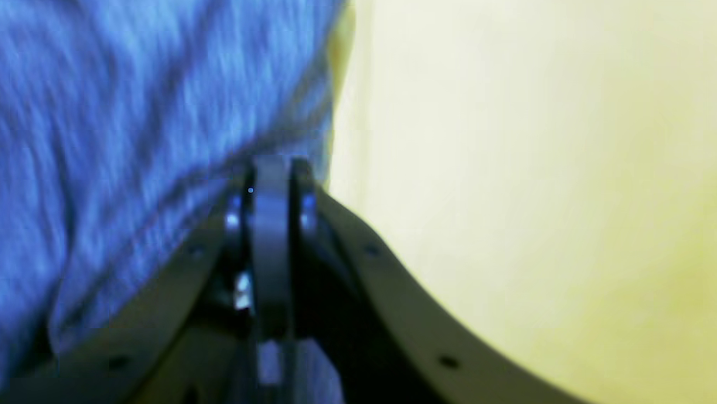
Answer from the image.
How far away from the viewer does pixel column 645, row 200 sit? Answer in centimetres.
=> 17.0
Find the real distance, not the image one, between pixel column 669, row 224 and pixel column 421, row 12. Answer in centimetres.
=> 12.1
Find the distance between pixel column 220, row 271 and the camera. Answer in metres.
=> 0.087
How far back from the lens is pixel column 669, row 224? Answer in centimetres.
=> 17.0
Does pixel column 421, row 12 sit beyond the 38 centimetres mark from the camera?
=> Nope.
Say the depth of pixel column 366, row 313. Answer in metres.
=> 0.075
